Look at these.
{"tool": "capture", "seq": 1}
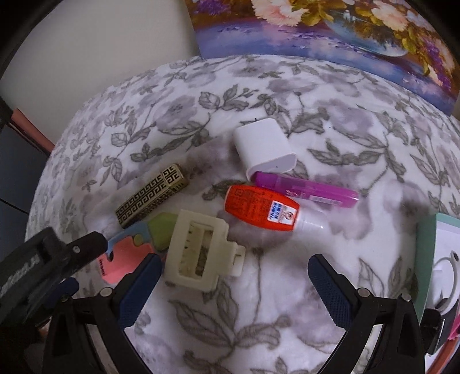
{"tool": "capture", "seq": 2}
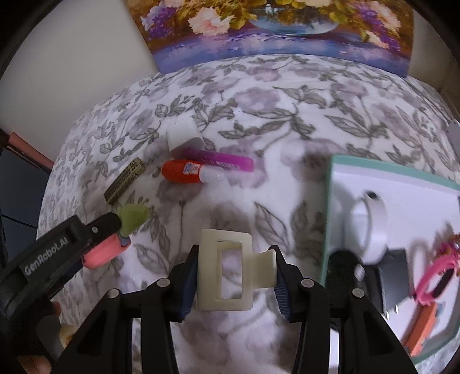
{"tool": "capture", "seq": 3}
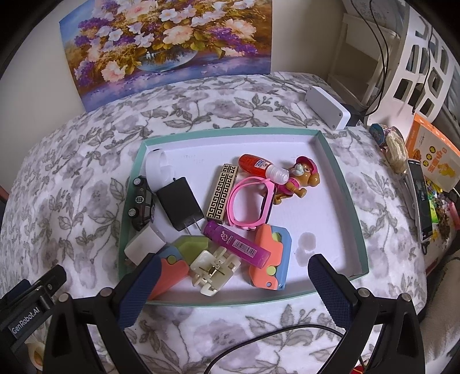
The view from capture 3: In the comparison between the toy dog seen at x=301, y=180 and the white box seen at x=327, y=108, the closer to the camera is the toy dog.
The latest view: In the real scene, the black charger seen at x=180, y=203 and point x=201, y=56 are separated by 0.408 m, point to point.
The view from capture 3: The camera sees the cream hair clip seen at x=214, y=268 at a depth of 0.152 m.
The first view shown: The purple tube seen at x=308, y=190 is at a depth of 0.120 m.
